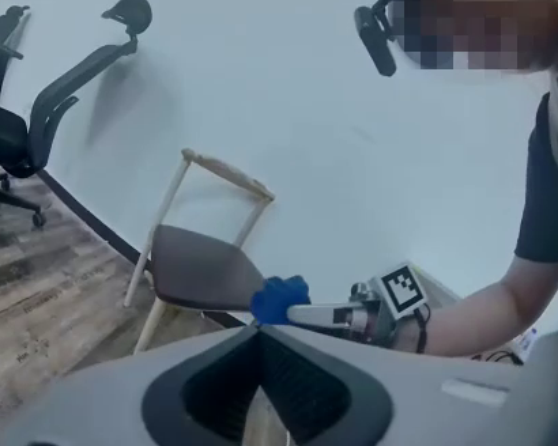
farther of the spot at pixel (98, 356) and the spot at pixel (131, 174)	the spot at pixel (131, 174)
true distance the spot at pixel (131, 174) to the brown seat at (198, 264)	26 inches
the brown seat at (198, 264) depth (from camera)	22 inches
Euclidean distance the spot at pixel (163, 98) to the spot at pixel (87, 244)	32 inches
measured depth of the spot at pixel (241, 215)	33 inches
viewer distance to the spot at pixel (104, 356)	18 inches
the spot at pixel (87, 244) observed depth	31 inches
